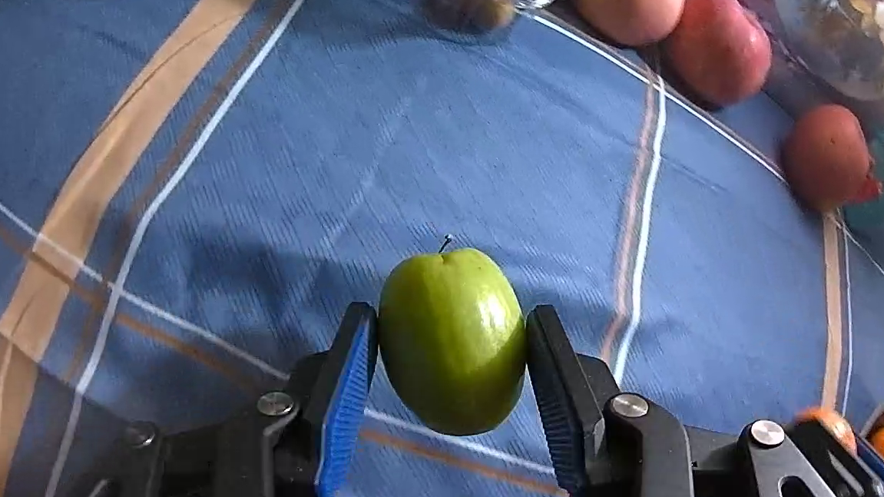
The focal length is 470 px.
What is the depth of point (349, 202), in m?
0.18
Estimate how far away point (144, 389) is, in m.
0.13
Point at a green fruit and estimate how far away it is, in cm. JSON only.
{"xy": [452, 345], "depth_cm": 10.4}
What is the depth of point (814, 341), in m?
0.24
